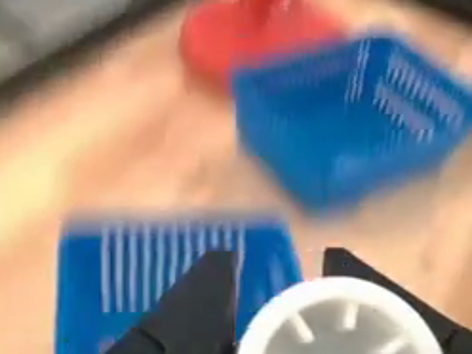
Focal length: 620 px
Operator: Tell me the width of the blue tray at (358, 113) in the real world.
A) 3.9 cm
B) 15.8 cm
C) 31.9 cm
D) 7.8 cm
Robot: B
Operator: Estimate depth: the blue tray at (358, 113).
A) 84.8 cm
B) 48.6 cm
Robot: B
